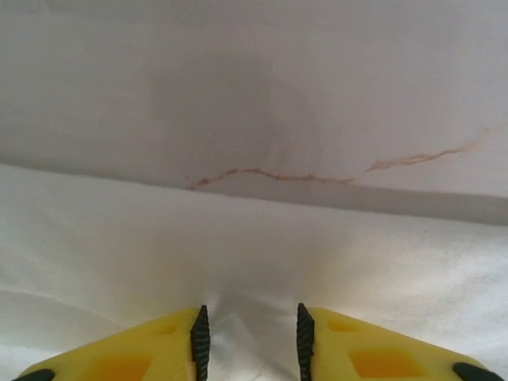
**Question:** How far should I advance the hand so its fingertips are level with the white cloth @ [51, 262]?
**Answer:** 9 mm

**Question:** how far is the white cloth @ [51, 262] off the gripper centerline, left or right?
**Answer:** 51 mm to the left

